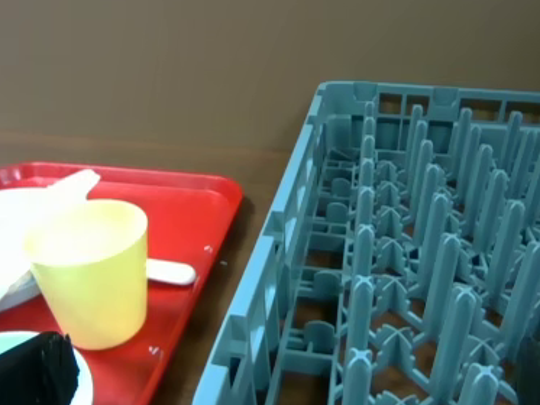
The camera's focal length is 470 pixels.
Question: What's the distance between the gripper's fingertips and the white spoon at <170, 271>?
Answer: About 304 millimetres straight-line.

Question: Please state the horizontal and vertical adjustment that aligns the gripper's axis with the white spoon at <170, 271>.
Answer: You'd move 100 millimetres left and 150 millimetres down.

